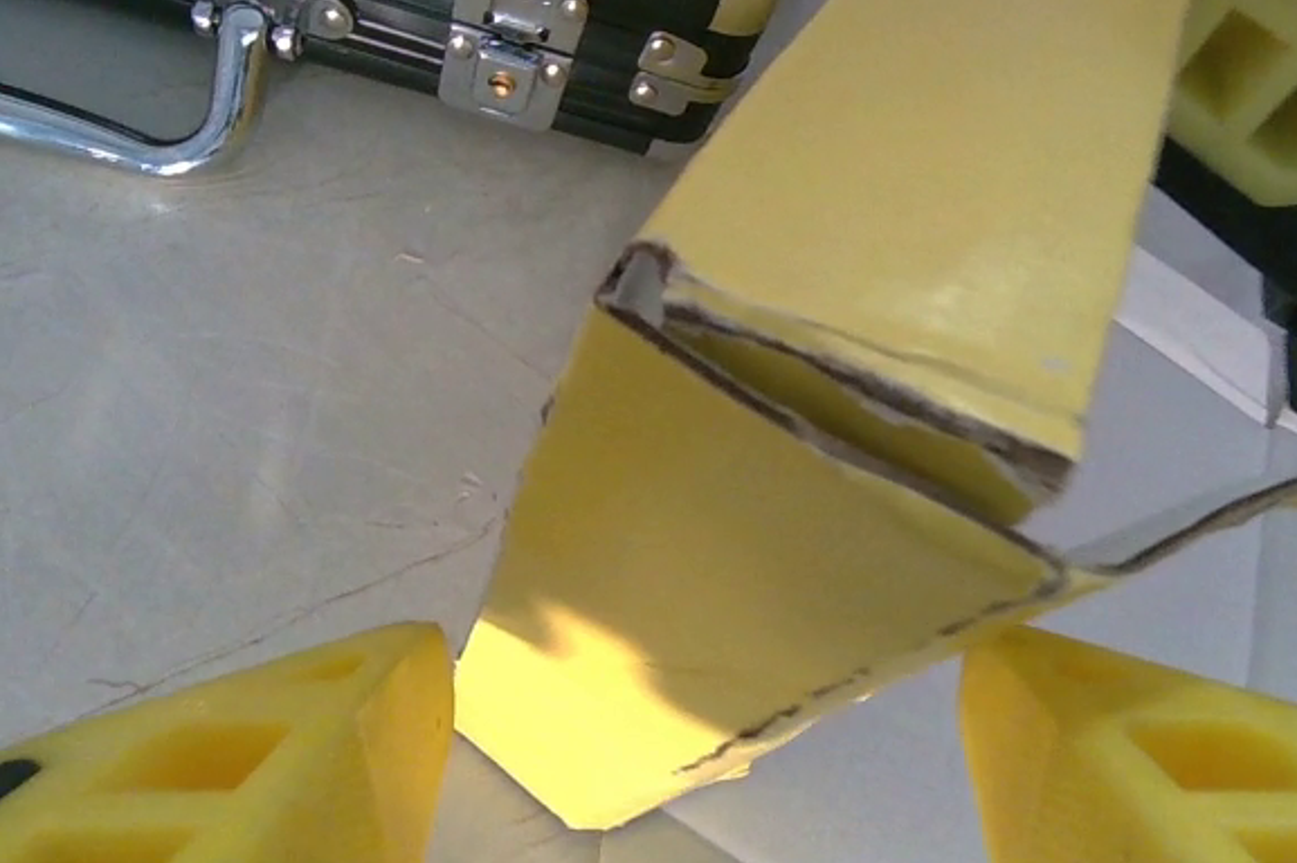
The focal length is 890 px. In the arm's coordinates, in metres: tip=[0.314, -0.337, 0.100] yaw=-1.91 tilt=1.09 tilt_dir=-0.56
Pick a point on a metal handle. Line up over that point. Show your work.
Metal handle: pixel (61, 129)
Spot straight below the gripper: (707, 674)
Gap right in the picture ≈ -0.107 m
Gap up in the picture ≈ 0.108 m
Picture right, in the arm's axes = (cos(yaw), sin(yaw)) = (cos(-1.91), sin(-1.91)) = (-0.333, -0.943)
Picture up, in the arm's axes = (-sin(yaw), cos(yaw)) = (0.943, -0.333)
Move = gap right × picture right + gap up × picture up = -0.107 × (-0.333, -0.943) + 0.108 × (0.943, -0.333) = (0.137, 0.065) m
Goal = tip + move = (0.314, -0.337) + (0.137, 0.065) = (0.451, -0.272) m
Length of the move = √(0.137² + 0.065²) = 0.152 m
Lined up before moving (within 0.02 m)? 0.152 ≥ 0.02, so no
